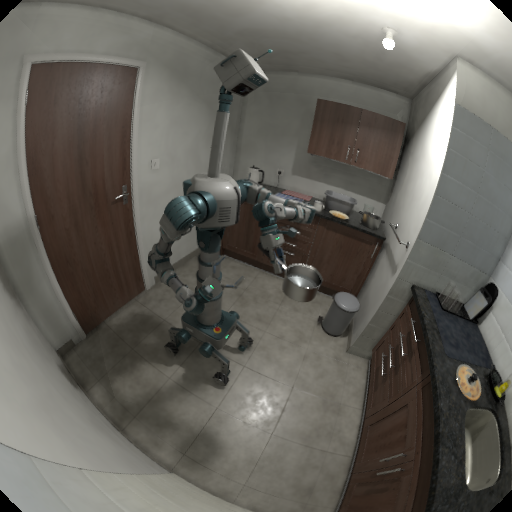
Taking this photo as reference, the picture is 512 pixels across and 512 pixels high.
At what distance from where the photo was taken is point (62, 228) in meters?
0.927

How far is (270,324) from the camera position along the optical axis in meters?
1.826

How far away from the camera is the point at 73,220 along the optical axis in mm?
993

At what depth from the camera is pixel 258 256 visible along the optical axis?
7.806 ft

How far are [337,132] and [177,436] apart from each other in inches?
107.76

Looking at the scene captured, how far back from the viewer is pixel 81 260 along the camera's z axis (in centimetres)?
113.7

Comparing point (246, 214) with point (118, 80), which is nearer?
point (118, 80)

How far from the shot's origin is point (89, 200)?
3.491 ft

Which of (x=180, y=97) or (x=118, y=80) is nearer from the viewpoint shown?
(x=118, y=80)

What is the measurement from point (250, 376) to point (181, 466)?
2.713 feet

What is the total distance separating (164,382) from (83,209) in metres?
1.312

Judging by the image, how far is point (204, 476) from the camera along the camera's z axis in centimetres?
68.3

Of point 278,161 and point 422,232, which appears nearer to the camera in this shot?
point 422,232

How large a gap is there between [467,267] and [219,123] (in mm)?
1685

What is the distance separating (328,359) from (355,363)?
26.6 cm

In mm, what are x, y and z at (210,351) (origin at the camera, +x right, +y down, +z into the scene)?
(-275, 578, 1155)

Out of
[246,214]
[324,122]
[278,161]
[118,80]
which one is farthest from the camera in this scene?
[278,161]

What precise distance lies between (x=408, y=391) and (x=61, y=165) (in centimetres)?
231.8

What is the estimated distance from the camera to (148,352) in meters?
1.352

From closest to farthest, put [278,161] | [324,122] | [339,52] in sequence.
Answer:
[339,52] → [324,122] → [278,161]

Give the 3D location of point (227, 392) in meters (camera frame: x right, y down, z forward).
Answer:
(-0.196, 0.940, 1.220)

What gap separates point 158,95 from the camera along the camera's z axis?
45.81 inches

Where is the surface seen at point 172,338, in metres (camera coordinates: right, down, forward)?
(-0.602, 0.595, 1.345)
